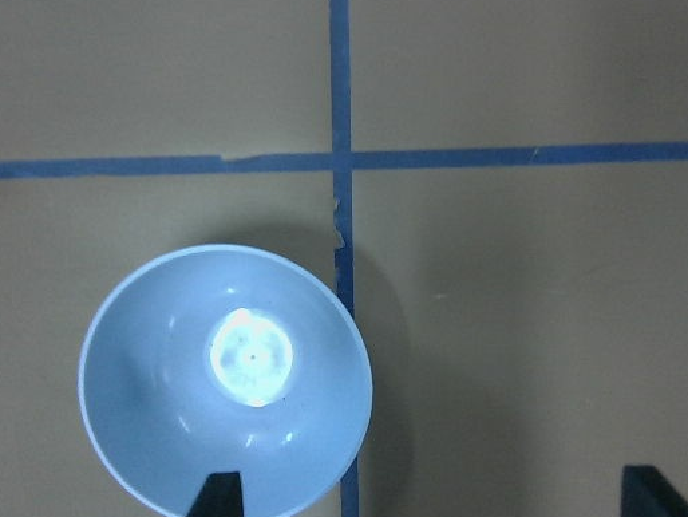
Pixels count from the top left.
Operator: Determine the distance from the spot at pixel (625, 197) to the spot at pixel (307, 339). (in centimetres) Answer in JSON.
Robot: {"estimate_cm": 18.1}
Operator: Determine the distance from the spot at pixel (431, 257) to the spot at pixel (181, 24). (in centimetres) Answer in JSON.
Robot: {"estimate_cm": 17.8}
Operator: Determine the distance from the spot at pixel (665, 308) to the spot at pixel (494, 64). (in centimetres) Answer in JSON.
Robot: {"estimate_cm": 15.6}
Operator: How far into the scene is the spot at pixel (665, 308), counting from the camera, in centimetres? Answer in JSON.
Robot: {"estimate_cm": 31.8}
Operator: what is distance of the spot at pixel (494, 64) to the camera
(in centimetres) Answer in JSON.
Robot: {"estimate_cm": 31.4}
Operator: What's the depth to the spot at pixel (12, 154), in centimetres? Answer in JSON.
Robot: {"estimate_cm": 34.3}
